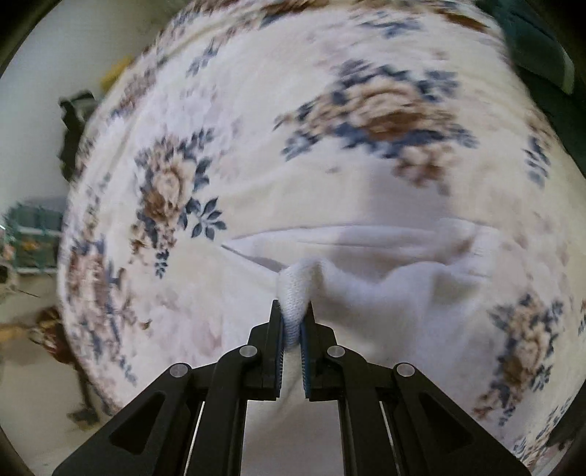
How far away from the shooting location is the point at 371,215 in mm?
191

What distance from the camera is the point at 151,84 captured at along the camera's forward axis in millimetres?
280

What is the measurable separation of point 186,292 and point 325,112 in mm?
248

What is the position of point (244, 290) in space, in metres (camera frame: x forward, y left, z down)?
(0.213, 0.045, 0.041)

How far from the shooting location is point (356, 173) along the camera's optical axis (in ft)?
0.653

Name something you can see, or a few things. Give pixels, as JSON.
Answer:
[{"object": "sweater", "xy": [388, 293]}]

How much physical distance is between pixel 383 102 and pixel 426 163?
0.083 metres

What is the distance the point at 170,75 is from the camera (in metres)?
0.268

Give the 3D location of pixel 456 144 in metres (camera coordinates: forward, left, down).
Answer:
(0.172, -0.175, -0.110)

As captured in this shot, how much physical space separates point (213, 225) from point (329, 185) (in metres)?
0.124

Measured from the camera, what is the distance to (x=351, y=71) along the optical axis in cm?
19.9

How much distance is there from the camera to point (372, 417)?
1.69 inches

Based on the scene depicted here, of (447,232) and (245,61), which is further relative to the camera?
(245,61)

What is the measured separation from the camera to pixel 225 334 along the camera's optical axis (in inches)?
8.43

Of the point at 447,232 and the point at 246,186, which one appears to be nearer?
the point at 447,232

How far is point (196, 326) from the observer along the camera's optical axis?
8.89 inches

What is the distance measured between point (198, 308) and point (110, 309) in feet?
0.663
